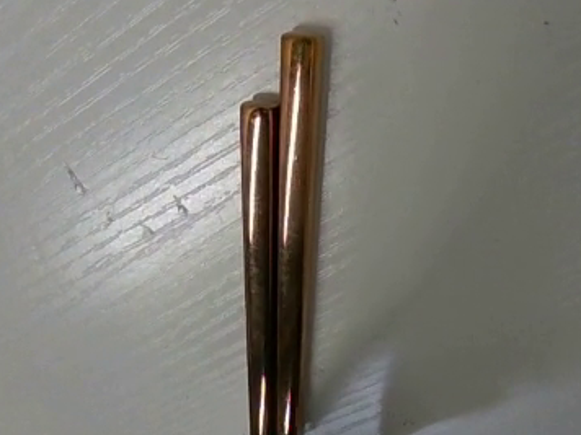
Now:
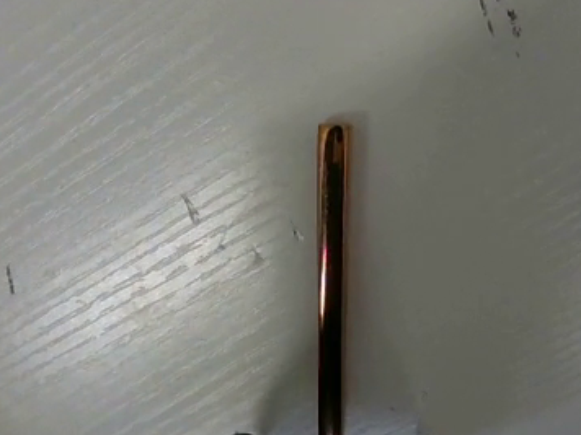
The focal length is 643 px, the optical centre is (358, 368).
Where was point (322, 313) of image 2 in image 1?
moved
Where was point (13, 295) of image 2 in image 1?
out of view
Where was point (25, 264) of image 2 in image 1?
out of view
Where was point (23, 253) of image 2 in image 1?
out of view
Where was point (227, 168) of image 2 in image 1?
[104, 140]
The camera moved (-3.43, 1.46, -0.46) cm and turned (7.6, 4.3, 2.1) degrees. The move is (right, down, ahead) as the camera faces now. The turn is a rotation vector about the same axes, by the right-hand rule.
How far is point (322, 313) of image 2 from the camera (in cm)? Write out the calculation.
In image 1: it moved, so can't triangulate
Depth by eye: about 14.2 cm
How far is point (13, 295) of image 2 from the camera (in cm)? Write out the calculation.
In image 1: out of view, so can't triangulate
Depth by eye: about 14.6 cm
